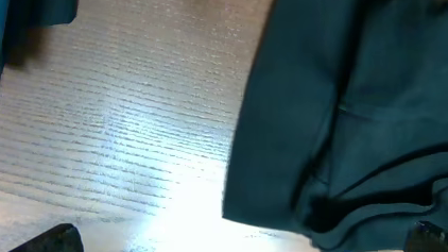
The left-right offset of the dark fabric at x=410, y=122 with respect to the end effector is 12.3 cm to the right.
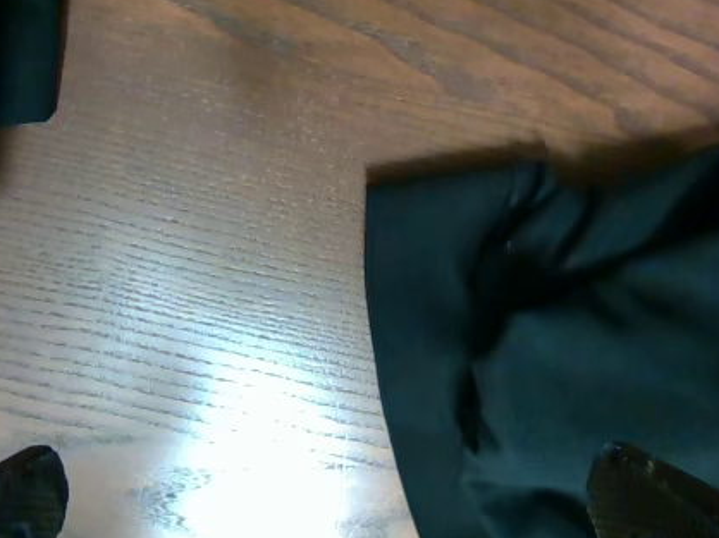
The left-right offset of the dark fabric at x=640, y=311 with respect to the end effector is 12.5 cm to the right.
